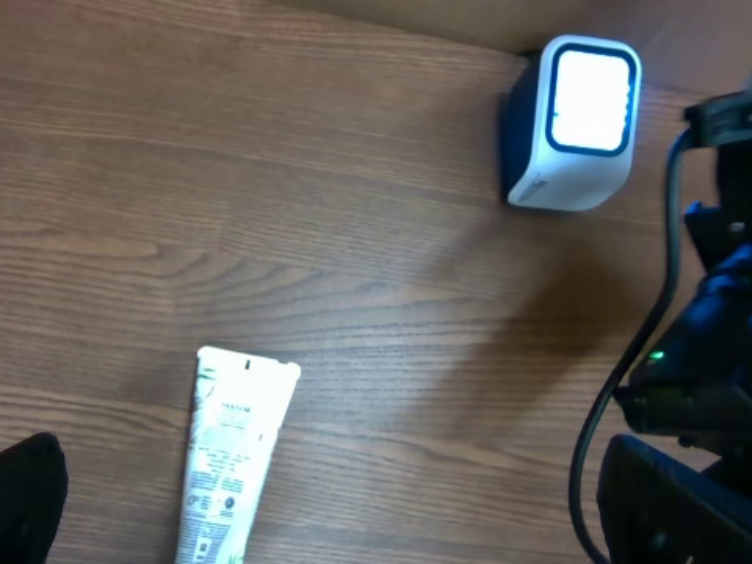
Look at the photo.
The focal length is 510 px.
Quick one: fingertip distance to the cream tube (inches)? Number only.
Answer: 11
